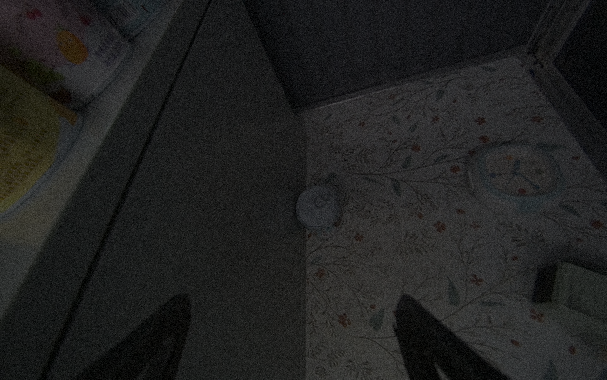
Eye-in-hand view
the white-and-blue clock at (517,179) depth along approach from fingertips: 21.6 centimeters
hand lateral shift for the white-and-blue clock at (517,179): 33.2 centimeters right
